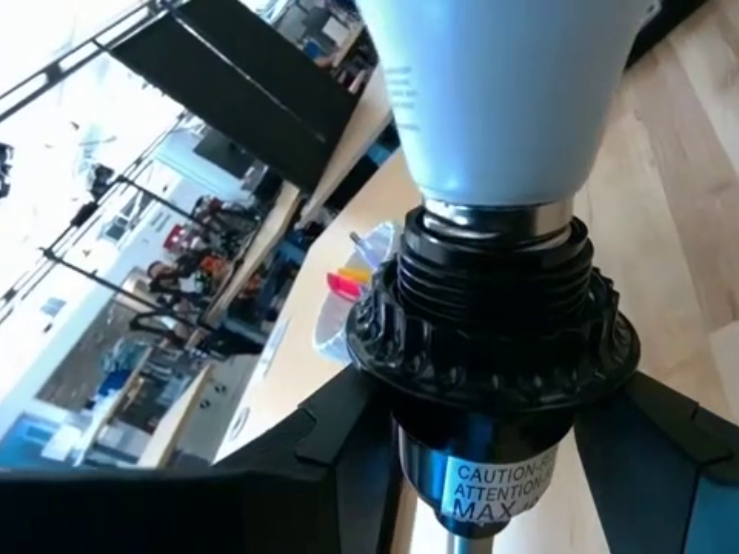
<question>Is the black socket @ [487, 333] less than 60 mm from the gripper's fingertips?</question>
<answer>Yes.</answer>
